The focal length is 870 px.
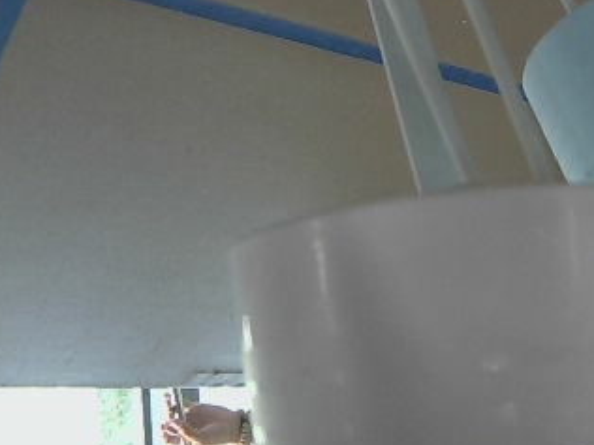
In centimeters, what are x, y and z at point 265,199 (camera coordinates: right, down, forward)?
(-1.6, -1.2, 45.6)

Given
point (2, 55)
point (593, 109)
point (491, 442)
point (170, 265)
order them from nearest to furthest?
point (491, 442), point (593, 109), point (2, 55), point (170, 265)

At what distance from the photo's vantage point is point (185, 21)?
12.87 inches

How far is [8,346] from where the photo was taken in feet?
1.876

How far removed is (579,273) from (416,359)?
0.022 metres

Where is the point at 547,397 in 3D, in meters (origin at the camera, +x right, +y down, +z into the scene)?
(0.029, 0.021, 0.101)

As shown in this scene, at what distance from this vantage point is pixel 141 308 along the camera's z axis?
0.554 m

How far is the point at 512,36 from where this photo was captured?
360 mm

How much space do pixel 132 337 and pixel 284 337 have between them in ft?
1.614

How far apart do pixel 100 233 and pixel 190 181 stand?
63 millimetres

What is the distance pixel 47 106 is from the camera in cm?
36.2

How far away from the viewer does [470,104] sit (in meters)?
0.403

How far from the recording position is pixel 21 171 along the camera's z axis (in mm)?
402

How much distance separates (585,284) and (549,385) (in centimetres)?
1.3

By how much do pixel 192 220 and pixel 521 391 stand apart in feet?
1.224

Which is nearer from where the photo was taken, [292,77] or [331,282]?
[331,282]

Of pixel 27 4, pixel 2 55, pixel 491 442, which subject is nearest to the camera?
pixel 491 442

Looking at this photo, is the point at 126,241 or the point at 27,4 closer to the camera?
the point at 27,4

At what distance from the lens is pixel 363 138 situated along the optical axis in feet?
1.368

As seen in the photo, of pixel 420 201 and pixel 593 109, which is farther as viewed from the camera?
pixel 593 109

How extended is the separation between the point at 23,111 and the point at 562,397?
0.304m

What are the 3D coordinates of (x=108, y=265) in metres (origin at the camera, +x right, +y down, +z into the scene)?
(-0.102, 0.023, 0.496)

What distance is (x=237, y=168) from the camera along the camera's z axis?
1.391ft
